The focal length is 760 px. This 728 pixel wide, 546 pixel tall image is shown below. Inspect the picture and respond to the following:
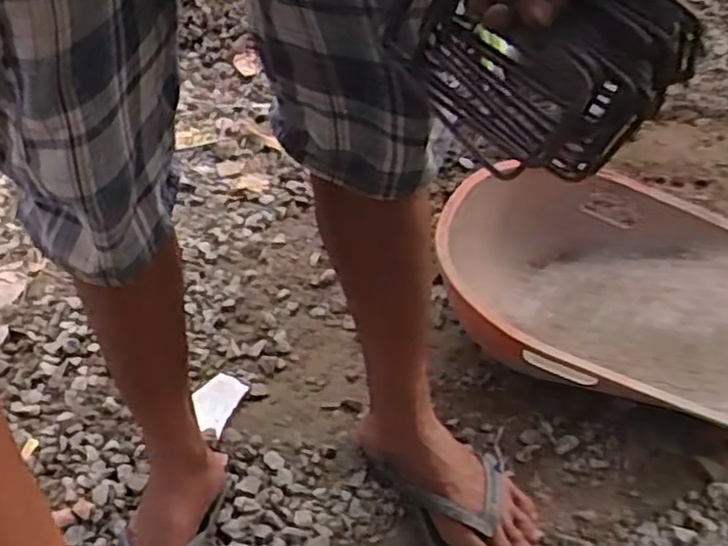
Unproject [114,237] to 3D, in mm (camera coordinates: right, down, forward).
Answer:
(-201, -29, 593)

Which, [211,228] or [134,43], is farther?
[211,228]

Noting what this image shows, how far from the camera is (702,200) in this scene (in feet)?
4.040

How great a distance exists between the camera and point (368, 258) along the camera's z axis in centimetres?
76.5

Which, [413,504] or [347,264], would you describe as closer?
[347,264]

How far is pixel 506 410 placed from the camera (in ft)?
3.074

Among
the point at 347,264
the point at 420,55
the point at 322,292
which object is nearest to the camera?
the point at 420,55

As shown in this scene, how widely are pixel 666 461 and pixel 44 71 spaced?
2.507ft

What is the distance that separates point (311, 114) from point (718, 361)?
625 millimetres

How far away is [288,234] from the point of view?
123.5cm

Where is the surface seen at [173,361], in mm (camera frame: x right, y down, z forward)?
(-195, 91, 753)

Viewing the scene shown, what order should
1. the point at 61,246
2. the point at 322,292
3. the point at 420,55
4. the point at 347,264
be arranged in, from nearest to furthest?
the point at 420,55
the point at 61,246
the point at 347,264
the point at 322,292

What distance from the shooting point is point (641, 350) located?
97.1cm

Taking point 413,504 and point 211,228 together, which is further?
point 211,228

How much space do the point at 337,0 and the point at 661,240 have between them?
0.744 m

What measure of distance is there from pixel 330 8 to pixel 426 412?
0.450 meters

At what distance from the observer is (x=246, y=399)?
3.257 ft

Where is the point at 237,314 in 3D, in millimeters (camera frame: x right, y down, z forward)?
(-189, 62, 1116)

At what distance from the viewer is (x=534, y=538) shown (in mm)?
814

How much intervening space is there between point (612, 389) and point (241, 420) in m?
0.437

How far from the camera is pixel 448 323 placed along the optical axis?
1065 millimetres

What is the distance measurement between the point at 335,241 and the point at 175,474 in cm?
29.2

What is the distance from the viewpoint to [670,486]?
0.879m
